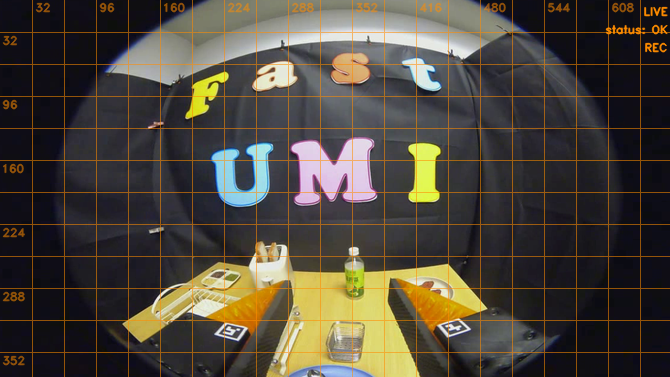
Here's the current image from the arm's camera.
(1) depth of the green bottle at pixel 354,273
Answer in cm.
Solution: 52.1
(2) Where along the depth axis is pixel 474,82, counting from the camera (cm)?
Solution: 73.8
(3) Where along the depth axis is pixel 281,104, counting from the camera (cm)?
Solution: 79.6
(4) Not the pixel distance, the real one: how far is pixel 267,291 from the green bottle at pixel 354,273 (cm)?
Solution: 47.1
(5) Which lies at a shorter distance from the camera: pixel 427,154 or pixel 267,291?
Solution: pixel 267,291
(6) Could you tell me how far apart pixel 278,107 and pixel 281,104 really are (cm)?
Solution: 2.1
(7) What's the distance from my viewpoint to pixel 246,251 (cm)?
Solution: 82.0
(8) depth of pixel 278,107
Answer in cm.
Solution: 79.7
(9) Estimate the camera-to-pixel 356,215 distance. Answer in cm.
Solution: 80.0
